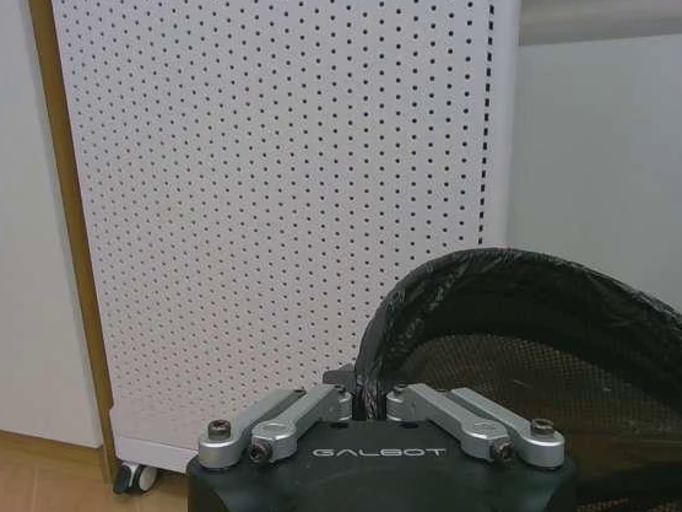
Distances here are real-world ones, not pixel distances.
<question>Checking: how far is the point at (120, 275) from the point at (588, 242)? A rough figure will do.</question>
<answer>0.78 m</answer>
<question>The point at (120, 275) and the point at (588, 242): which is further from the camera?</question>
<answer>the point at (588, 242)</answer>
<question>What's the distance to the point at (36, 43) from the camera position? A rough figure will do.</question>
<answer>0.68 m</answer>
<question>Quick sanity check: the point at (104, 345) more than 0.5 m out from the camera? Write 1 for yes and 0 for no.</question>
<answer>1</answer>
<question>Which is nearest the camera out of the point at (1, 138) and the point at (428, 71)?</question>
<answer>the point at (428, 71)</answer>
<question>distance between the point at (428, 71) and the point at (1, 138)? A rough figure will do.</question>
<answer>0.64 m</answer>
<question>Say the depth of the point at (442, 195). A rough figure will do.</question>
<answer>0.57 m</answer>
